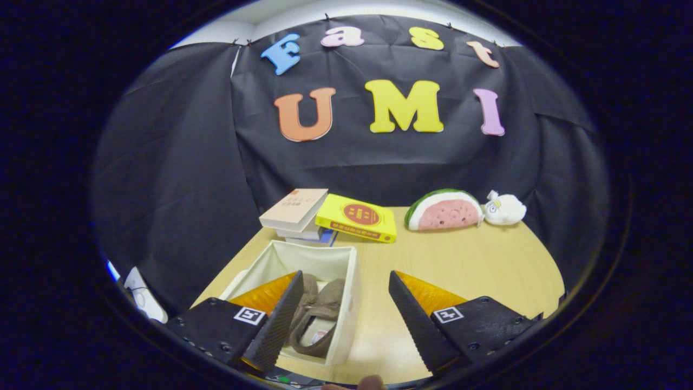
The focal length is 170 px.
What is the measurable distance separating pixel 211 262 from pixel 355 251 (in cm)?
94.1

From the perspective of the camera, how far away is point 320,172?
2.975ft

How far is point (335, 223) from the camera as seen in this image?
1.784ft

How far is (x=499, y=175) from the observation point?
0.730 m

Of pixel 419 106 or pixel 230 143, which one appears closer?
pixel 419 106

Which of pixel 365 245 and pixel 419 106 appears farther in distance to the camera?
pixel 419 106

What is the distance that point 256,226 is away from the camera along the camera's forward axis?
1.013 metres

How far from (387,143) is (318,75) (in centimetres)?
55.4

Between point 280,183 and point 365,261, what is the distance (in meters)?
0.742

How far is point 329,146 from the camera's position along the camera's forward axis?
0.840 m

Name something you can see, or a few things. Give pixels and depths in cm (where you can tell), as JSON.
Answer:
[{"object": "white fabric storage box", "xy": [351, 281]}, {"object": "small white plush", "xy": [504, 209]}, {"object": "yellow book", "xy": [358, 218], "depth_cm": 58.0}, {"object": "watermelon plush", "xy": [444, 210], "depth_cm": 54.5}]

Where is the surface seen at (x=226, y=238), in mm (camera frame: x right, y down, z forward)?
(-730, 276, 791)

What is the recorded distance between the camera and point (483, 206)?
651 millimetres

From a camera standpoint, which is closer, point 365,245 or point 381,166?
point 365,245

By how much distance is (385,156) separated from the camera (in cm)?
82.0

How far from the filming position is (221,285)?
355 millimetres

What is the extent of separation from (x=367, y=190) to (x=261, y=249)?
0.603m

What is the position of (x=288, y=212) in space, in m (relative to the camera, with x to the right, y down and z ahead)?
(-0.224, 0.063, 0.588)
